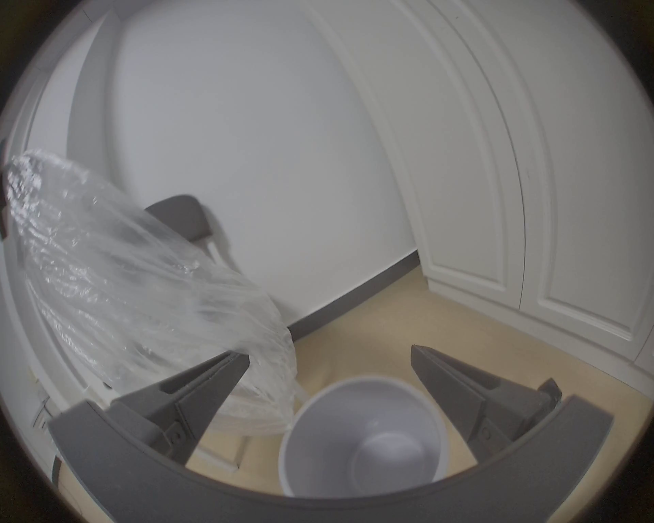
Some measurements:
Measured from the camera, the farther of the surface at [371, 415] and the surface at [451, 303] is the surface at [451, 303].
The surface at [268, 238] has a depth from the camera of 26.9 in.
Measured from the camera, the closer of the surface at [335, 269] and the surface at [292, 180] is the surface at [292, 180].
Measured from the camera, the closer of the surface at [407, 203] and the surface at [372, 157] is the surface at [407, 203].
The 3D distance between the surface at [451, 303] and the surface at [372, 157] comes to 28.6 in.
